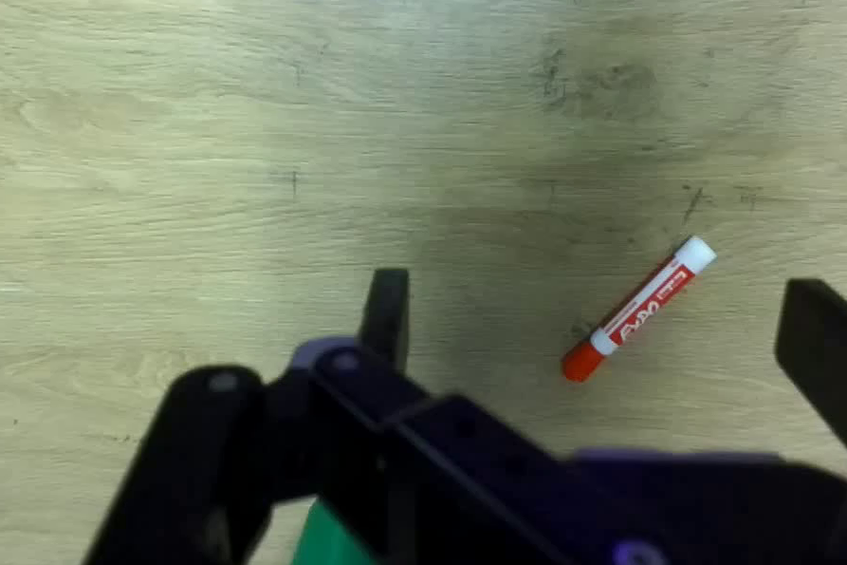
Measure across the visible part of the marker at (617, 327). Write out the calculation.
Actual size ≈ 12.3 cm
Edges: (565, 378), (706, 243)
Size in the image = sqrt((706 - 565)^2 + (378 - 243)^2) = 195 px
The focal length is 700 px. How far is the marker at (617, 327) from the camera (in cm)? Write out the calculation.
Depth = focal length * actual size / size in the image = 700 * 12.3 / 195 = 44.2 cm
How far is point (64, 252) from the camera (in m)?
0.42
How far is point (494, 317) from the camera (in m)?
0.44
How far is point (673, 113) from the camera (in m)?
0.40
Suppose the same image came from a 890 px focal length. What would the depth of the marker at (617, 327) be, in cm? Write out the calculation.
Depth = focal length * actual size / size in the image = 890 * 12.3 / 195 = 56.1 cm
